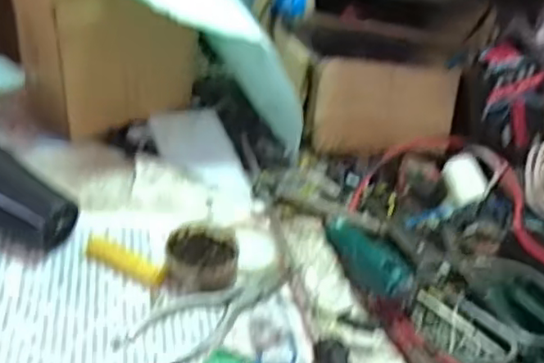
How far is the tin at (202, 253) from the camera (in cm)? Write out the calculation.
Endpoints: (165, 257), (238, 257)
Real size: about 5.5 cm
Apparent size = 238 - 165 = 73 px
Focal length: about 630 px
Depth = focal length * real size / apparent size = 630 * 5.5 / 73 = 47.5 cm
